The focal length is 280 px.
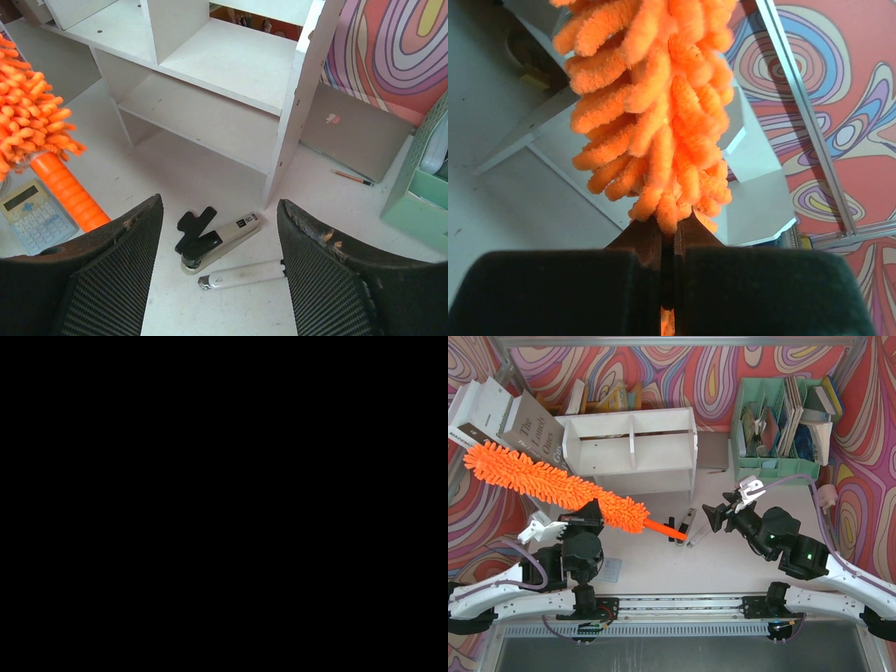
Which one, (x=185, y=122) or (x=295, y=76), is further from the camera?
(x=185, y=122)

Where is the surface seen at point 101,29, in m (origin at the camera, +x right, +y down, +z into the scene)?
(-0.190, -0.223, 0.431)

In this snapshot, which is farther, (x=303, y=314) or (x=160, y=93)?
(x=160, y=93)

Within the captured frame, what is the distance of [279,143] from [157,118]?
0.774 feet

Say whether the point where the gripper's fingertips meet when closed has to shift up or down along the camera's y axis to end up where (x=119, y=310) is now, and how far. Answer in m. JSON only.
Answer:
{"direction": "down", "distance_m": 0.027}

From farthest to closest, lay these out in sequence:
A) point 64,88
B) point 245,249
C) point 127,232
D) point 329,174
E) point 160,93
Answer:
point 64,88
point 329,174
point 160,93
point 245,249
point 127,232

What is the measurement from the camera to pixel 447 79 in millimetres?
579

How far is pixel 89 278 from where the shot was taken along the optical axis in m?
0.068

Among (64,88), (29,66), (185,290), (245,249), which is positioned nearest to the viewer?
(29,66)

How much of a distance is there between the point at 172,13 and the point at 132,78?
0.203m

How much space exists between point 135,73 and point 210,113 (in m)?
0.166

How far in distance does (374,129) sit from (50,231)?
69.4 centimetres

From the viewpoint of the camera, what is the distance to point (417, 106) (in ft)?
2.138

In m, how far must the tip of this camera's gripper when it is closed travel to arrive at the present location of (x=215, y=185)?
0.407

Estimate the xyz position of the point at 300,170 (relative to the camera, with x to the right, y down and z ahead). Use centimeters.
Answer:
(16.0, -0.1, 57.4)

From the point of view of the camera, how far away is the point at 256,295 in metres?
0.436

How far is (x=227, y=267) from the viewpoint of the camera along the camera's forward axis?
46.3 centimetres

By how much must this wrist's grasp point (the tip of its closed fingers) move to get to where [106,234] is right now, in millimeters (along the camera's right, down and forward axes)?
(-37, 4, -59)

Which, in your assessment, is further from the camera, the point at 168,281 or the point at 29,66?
the point at 168,281

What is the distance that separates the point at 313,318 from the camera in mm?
90

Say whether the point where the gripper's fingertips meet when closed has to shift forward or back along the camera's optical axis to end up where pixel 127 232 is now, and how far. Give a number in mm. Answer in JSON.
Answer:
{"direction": "back", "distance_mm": 55}

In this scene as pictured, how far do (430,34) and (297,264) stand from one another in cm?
65.6

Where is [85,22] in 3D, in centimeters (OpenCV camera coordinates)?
(-22.3, -24.0, 44.3)

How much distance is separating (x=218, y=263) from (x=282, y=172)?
0.647ft

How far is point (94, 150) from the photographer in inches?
24.07

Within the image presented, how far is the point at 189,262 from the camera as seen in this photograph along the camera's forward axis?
0.427m

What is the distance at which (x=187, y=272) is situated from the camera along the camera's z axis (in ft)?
1.491
